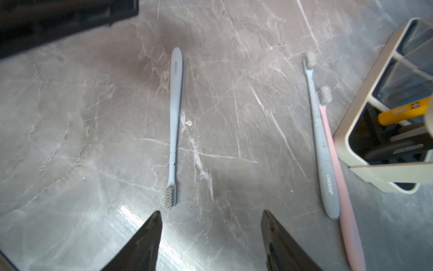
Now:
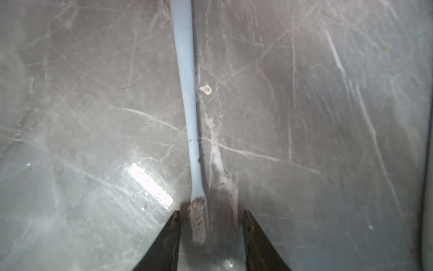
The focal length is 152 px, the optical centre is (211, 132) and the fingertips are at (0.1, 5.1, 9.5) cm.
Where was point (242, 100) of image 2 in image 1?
[209, 126]
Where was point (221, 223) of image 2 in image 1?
[203, 199]
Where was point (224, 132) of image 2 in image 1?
[201, 145]
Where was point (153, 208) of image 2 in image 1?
[161, 196]
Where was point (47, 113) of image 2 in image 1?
[96, 146]
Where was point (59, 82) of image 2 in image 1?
[104, 127]
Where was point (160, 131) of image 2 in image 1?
[163, 149]
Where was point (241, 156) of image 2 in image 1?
[211, 158]
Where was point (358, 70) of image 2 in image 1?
[270, 104]
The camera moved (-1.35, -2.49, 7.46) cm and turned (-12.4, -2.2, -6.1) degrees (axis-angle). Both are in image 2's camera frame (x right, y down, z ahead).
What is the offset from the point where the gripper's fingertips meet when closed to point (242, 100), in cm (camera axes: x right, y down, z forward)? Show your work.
In image 1: (209, 126)
Lens distortion: small
Corrected for the turn = (209, 126) rotated by (12.4, 2.2, 6.1) degrees = (217, 92)
Disparity in x = 217 − 242 = -25 px
Pixels from centre = 217 − 211 = 6 px
Depth = (focal length × move right − pixels from centre × move ahead) / disparity = (152 × (-1.35) − 6 × 7.46) / (-25) = (-205.2 − 44.76) / (-25) = -249.96 / (-25) = 10.0 cm
Right of the camera ≈ 2.0 cm
Down from the camera ≈ -1.9 cm
From the fingertips = (right, down, depth) − fingertips = (2.0, -1.9, 10.0) − (0.1, 5.1, 9.5) = (1.9, -7.0, 0.5) cm
Between the fingers? no
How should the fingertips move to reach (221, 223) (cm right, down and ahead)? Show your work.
In image 1: (203, 199)
Lens distortion: small
Corrected for the turn = (203, 199) rotated by (12.4, 2.2, 6.1) degrees = (204, 162)
Disparity in y = 162 − 223 = -61 px
Pixels from centre = 162 − 132 = 30 px
Depth = (focal length × move down − pixels from centre × move ahead) / disparity = (152 × (-2.49) − 30 × 7.46) / (-61) = (-378.48 − 223.8) / (-61) = -602.28 / (-61) = 9.9 cm
Right of the camera ≈ 0.6 cm
Down from the camera ≈ 5.5 cm
From the fingertips = (right, down, depth) − fingertips = (0.6, 5.5, 9.9) − (0.1, 5.1, 9.5) = (0.5, 0.4, 0.4) cm
Between the fingers? yes
